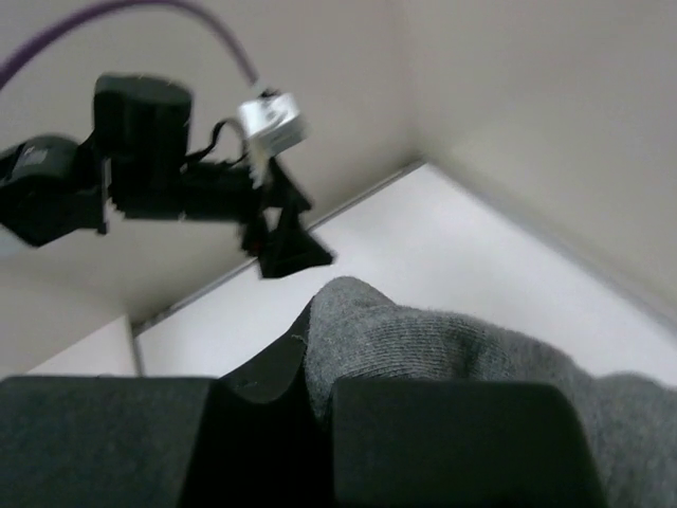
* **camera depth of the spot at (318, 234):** 87.5cm
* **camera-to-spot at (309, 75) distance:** 73.7cm
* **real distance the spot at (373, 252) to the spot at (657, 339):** 46.0cm
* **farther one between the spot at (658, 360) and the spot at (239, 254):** the spot at (239, 254)
